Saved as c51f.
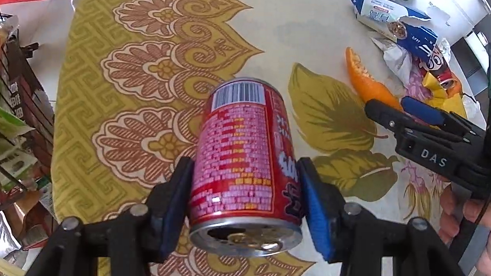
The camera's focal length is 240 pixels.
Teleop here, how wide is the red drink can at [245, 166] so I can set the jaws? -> 1.8 inches
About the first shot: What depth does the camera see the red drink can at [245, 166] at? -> 3.6 inches
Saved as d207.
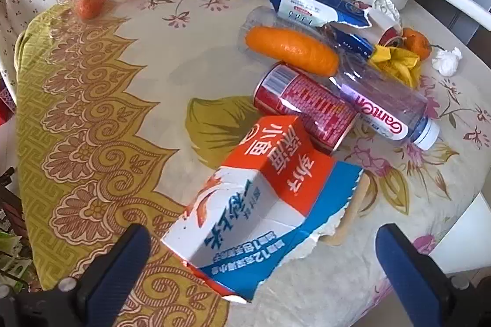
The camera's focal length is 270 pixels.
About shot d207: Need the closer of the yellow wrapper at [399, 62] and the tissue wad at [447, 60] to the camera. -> The yellow wrapper
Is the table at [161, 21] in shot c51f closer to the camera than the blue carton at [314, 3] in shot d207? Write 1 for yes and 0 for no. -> 1
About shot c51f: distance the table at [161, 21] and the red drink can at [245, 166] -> 6.2 inches
